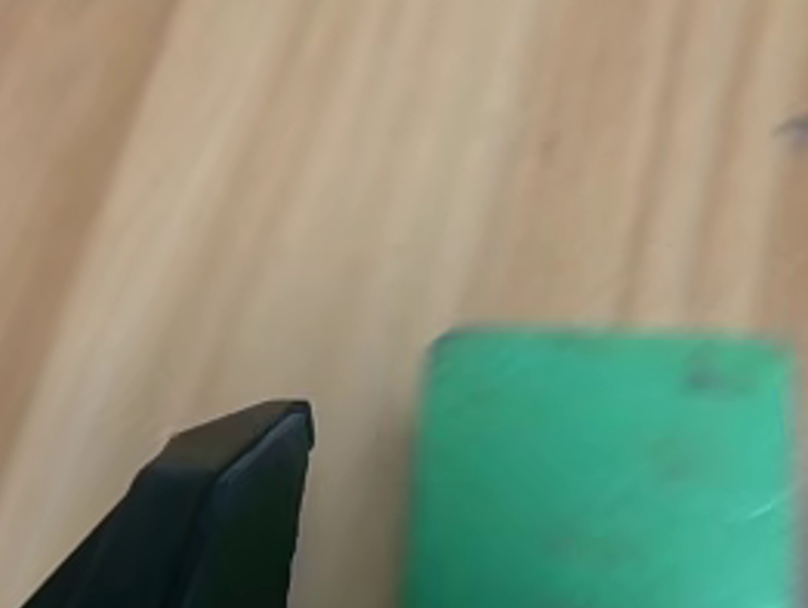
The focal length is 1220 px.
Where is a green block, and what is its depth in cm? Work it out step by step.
Pixel: (602, 516)
Edge pixels: (410, 510), (800, 536)
Apparent span = sqrt((800 - 410)**2 + (536 - 510)**2) = 391 px
True span ~ 3.9 cm
Depth = focal length * true span / apparent span = 1220 * 3.9 / 391 = 12.2 cm
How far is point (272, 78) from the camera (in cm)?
18.9
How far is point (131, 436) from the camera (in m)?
0.168
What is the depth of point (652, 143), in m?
0.183
